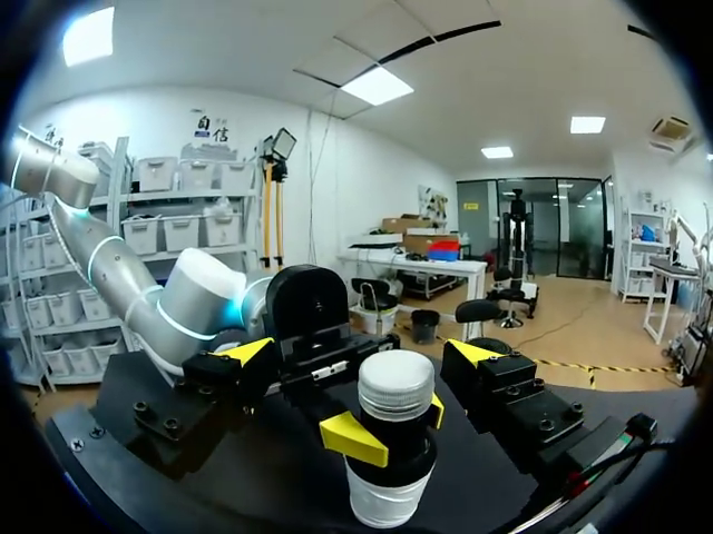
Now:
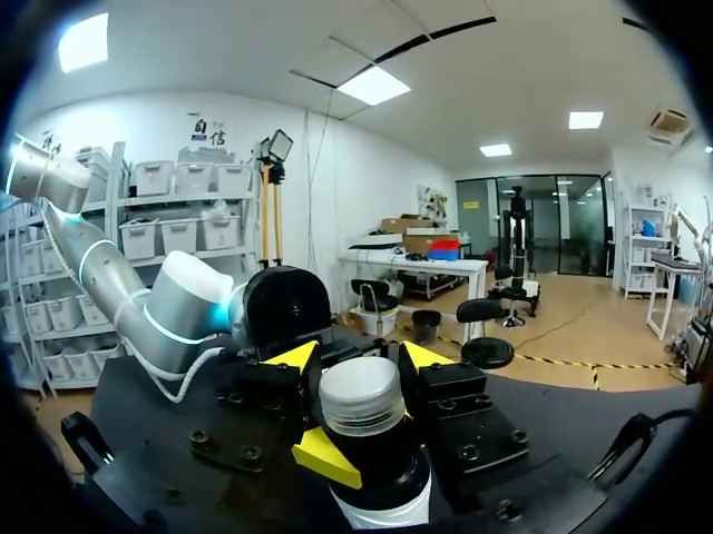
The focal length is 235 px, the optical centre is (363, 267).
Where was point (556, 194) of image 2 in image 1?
[556, 196]
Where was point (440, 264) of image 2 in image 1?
[440, 264]
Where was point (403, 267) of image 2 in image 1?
[403, 267]
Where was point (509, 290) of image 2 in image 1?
[508, 292]
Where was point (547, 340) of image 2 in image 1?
[545, 342]
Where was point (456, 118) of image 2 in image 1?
[458, 120]
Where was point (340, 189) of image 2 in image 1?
[341, 188]
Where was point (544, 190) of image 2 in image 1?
[544, 193]
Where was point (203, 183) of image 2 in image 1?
[206, 179]
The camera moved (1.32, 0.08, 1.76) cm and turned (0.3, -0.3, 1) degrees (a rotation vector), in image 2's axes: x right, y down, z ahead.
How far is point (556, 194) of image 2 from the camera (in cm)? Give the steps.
In image 1: (556, 196)
Lens distortion: too large to triangulate
Depth ≈ 331.9 cm
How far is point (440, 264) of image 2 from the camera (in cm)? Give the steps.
In image 1: (440, 264)
Lens distortion: small
Corrected for the turn = (440, 264) rotated by (-0.3, 0.3, -1) degrees = (441, 264)
Shift in x = 441 − 440 = 1 px, too small to triangulate
Depth ≈ 179.2 cm
